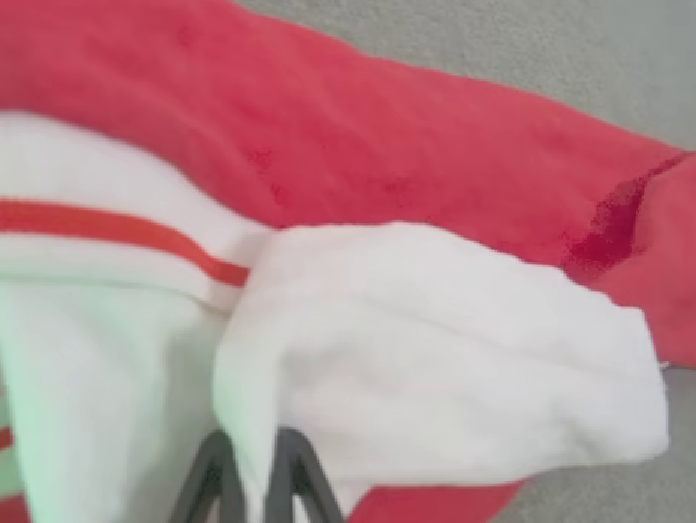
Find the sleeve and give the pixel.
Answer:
(422, 364)

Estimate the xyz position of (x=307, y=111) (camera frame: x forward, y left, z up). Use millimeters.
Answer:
(204, 11, 41)

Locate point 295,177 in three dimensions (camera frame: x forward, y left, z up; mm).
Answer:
(194, 14, 22)

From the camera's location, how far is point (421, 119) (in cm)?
24.1

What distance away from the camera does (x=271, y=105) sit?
0.196 meters

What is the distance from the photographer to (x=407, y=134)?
23.4 cm

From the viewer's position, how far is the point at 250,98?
7.53 inches

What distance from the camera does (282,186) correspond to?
0.189 metres

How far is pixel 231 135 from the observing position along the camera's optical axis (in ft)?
0.593

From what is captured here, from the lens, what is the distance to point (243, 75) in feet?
0.628

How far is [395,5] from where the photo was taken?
29.1 centimetres
